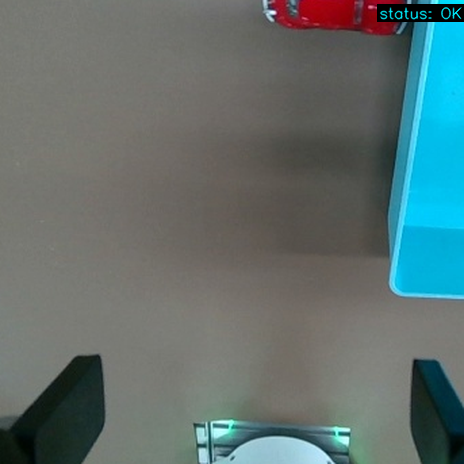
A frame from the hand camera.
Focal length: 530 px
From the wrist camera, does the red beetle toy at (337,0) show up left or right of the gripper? Right.
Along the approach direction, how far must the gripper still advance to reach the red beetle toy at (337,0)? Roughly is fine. Approximately 25 centimetres.
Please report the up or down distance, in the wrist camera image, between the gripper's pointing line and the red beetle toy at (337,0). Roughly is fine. Up: 17 centimetres.
